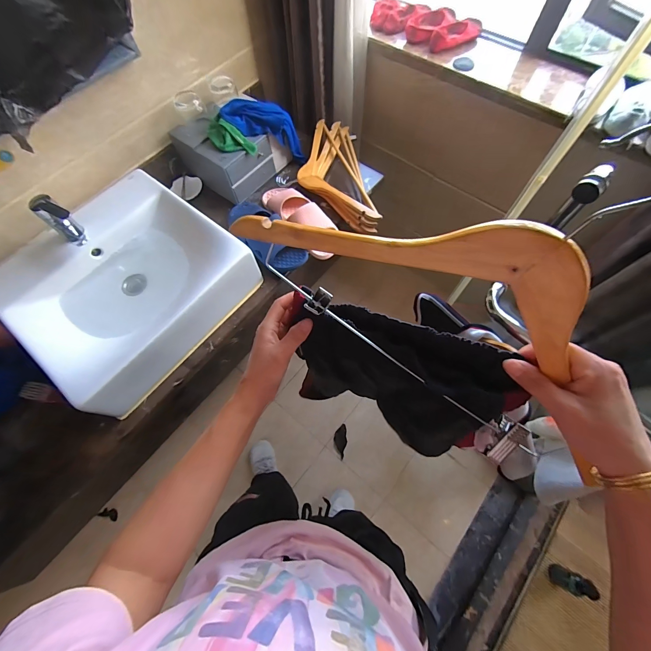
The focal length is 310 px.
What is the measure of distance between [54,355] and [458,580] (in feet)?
4.552

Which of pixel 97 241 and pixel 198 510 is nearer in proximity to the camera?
pixel 198 510

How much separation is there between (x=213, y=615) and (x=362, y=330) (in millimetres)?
253

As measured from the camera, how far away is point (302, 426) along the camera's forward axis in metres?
1.287

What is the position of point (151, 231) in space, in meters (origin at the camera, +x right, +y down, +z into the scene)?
(-0.448, -0.243, 0.799)

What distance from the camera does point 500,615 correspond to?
106.4 cm

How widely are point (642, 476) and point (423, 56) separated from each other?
1030 mm

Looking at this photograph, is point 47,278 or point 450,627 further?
point 450,627

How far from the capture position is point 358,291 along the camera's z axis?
1667 millimetres

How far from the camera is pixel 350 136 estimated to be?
1001mm

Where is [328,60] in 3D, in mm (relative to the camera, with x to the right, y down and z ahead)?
(8, -777, 909)

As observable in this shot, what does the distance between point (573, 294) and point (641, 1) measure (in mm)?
989

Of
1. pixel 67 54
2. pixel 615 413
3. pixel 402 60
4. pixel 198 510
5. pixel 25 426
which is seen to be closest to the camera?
pixel 615 413

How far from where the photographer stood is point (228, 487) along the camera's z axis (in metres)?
1.144

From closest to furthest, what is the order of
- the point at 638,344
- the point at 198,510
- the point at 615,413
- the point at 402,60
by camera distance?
the point at 615,413 → the point at 198,510 → the point at 402,60 → the point at 638,344

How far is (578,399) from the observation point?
0.232m

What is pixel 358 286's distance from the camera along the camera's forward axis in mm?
1660

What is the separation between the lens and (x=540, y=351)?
238 mm

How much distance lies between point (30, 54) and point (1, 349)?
61.0 centimetres

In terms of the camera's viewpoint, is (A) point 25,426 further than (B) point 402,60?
No

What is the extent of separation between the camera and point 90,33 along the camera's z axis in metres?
0.606

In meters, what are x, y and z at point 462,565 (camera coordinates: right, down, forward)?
(0.489, 0.854, 1.104)

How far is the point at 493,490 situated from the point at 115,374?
133.8cm
